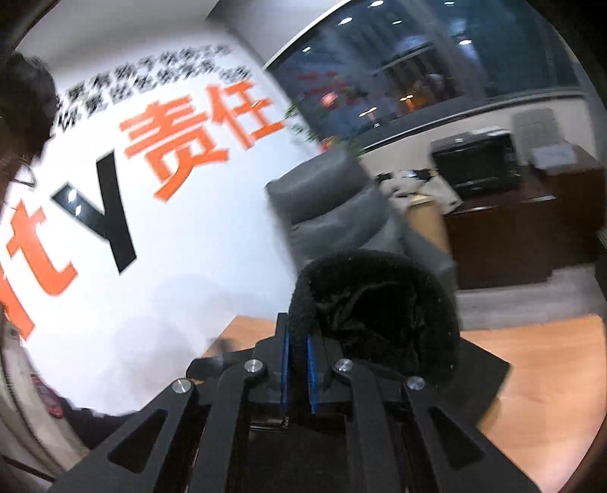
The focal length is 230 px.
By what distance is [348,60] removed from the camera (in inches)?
47.55

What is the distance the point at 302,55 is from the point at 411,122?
959 millimetres

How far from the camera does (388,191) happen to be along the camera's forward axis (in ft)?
3.630

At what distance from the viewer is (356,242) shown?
45.13 inches

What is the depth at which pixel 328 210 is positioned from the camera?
1145 mm

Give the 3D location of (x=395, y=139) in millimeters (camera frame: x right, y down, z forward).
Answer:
(707, -826, 1404)

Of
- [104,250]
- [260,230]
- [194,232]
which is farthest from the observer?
[260,230]

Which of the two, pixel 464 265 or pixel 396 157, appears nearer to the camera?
pixel 464 265

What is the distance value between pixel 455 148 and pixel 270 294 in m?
1.292

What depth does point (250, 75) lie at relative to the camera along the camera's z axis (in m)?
1.346

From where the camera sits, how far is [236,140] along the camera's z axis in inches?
49.30

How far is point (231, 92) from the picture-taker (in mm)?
1237

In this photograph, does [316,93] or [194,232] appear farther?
[316,93]

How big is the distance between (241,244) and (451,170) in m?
1.216

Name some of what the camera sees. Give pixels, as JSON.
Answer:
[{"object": "table", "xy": [539, 383]}, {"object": "fleece", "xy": [379, 303]}]

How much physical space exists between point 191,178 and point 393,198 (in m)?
1.041

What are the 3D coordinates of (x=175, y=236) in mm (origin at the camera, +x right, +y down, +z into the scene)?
(-562, -95, 992)

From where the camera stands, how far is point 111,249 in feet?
2.545
